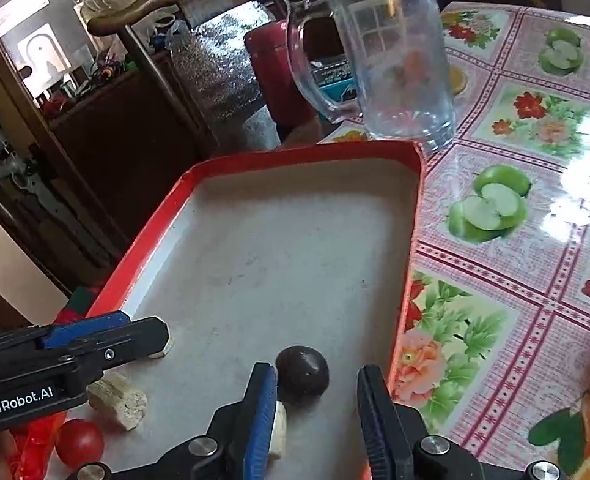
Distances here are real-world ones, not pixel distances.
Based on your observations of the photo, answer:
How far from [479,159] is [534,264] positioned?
111 mm

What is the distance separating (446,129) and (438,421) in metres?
0.23

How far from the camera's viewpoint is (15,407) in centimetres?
9.9

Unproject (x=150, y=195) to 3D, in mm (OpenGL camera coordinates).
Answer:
(-463, 148, -1141)

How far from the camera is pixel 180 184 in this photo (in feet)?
1.06

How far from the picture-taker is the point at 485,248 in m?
0.20

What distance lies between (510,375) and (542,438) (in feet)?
0.12

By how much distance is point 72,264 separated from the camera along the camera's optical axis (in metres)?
1.07

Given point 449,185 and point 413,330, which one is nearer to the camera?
point 413,330

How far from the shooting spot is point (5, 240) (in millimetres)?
2517

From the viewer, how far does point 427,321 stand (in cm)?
18.4

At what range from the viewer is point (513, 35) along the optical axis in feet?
1.08

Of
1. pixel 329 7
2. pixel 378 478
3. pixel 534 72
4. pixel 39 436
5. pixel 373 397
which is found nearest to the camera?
pixel 378 478

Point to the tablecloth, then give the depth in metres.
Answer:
(547, 161), 0.237 metres

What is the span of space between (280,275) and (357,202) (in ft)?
0.25

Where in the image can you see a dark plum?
(301,373)

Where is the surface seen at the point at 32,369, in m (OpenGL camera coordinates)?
(-0.099, -0.045, -0.109)

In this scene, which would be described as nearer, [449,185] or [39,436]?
[39,436]

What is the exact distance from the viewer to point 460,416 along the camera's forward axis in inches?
5.62
